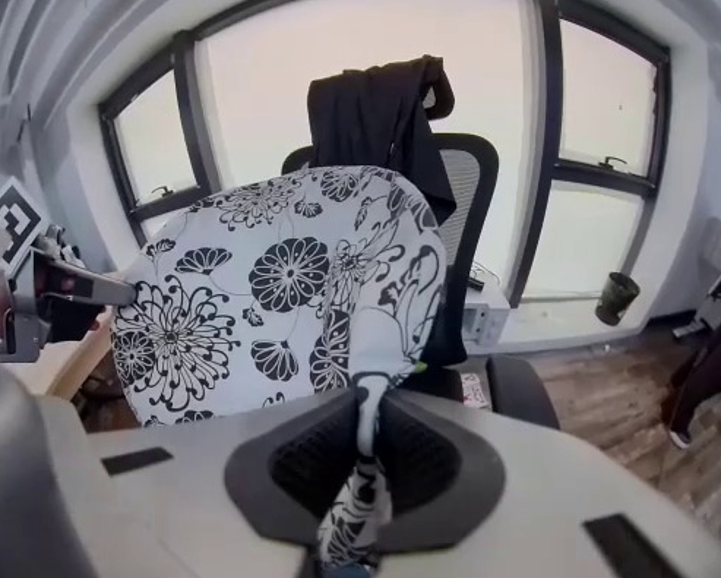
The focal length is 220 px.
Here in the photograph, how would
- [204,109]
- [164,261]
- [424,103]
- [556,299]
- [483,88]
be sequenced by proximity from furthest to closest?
1. [556,299]
2. [204,109]
3. [483,88]
4. [424,103]
5. [164,261]

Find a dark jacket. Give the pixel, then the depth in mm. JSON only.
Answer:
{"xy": [375, 110], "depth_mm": 392}

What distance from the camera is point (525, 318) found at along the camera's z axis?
1055 mm

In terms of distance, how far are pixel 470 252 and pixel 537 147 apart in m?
0.741

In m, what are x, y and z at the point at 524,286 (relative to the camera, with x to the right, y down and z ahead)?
(0.873, -0.007, 1.016)

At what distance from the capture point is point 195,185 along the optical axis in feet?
3.373

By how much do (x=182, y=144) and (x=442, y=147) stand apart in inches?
54.97

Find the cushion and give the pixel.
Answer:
(278,291)

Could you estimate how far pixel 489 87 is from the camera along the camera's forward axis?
1.955 feet

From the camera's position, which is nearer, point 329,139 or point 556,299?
point 329,139

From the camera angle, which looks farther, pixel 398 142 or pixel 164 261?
pixel 398 142

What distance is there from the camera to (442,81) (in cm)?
33.3

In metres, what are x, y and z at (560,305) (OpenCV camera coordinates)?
(1.189, 0.111, 1.040)

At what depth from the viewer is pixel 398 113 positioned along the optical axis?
1.227 ft

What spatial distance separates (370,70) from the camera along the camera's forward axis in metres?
0.396

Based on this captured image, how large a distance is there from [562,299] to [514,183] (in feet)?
2.704

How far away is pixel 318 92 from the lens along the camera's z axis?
0.419 meters

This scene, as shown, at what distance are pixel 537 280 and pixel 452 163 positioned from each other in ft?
3.534

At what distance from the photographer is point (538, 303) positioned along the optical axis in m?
1.067
